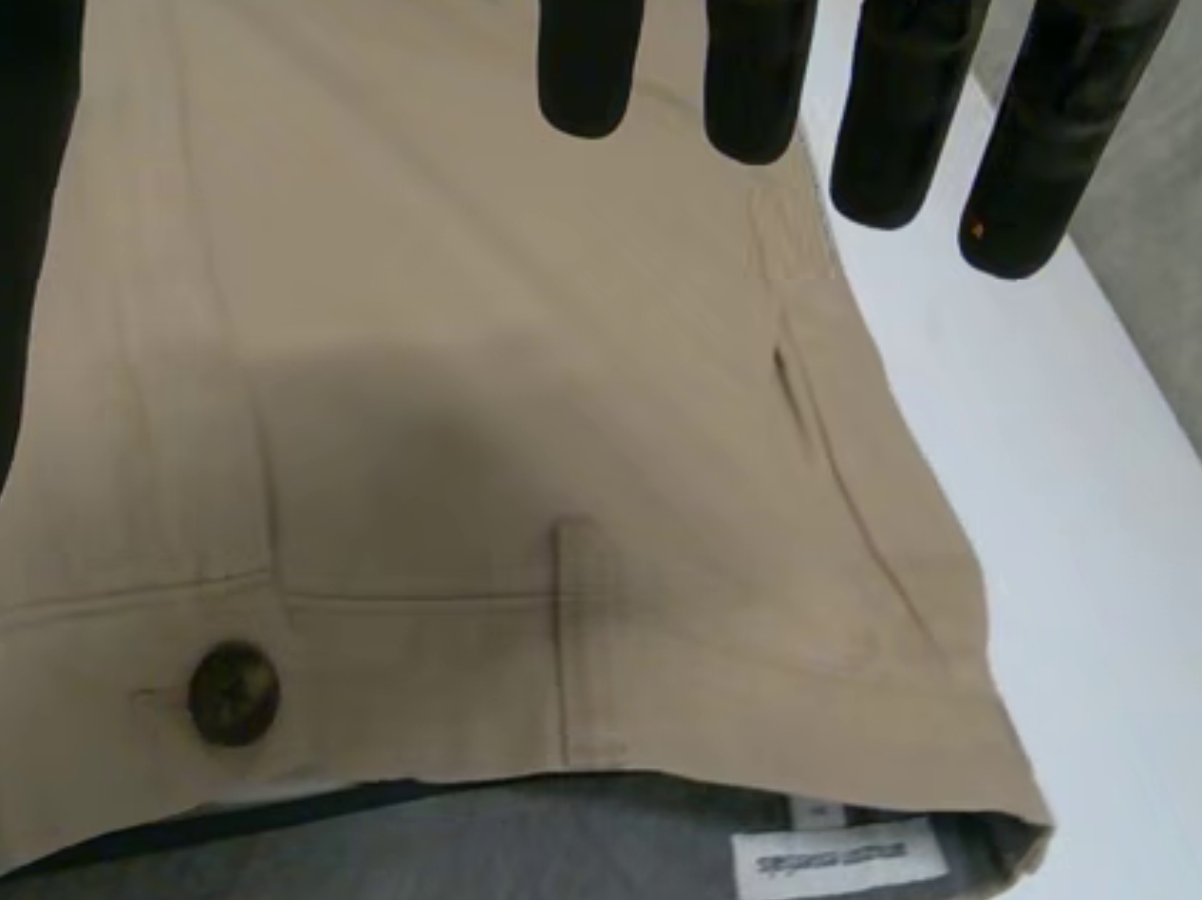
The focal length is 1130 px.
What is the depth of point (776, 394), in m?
0.391
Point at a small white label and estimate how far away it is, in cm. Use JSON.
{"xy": [798, 864], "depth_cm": 29.5}
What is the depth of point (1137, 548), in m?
0.538
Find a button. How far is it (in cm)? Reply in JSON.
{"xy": [234, 690], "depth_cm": 22.6}
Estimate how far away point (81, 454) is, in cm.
23.1
